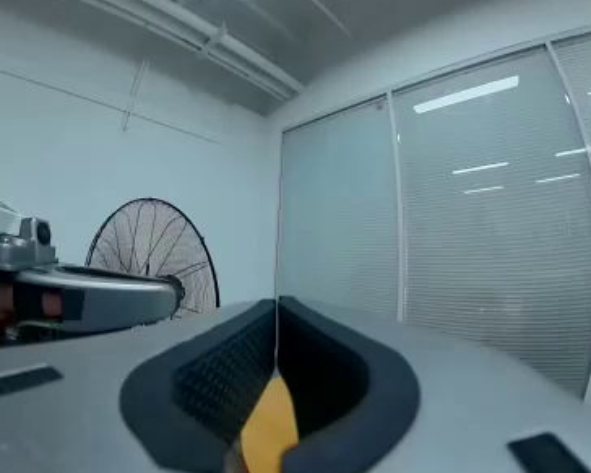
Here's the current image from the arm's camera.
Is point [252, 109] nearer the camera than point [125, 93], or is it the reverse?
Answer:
Point [125, 93].
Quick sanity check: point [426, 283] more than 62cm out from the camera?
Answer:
Yes.
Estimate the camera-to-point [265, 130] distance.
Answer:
231cm.
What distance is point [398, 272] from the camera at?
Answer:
148cm.
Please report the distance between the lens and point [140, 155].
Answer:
150cm.
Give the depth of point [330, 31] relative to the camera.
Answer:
176cm.
